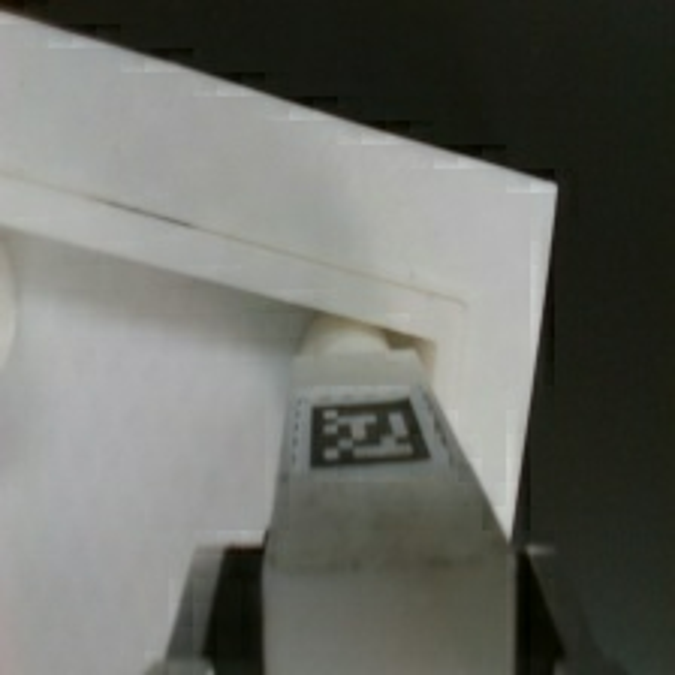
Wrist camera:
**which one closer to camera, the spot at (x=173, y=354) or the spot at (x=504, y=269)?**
The spot at (x=504, y=269)

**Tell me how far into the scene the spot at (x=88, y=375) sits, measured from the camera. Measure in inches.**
5.8 inches

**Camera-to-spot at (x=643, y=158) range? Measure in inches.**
6.1 inches

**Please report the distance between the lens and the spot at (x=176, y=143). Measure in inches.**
4.6 inches

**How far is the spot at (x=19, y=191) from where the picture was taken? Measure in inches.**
4.5 inches

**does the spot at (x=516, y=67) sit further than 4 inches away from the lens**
Yes

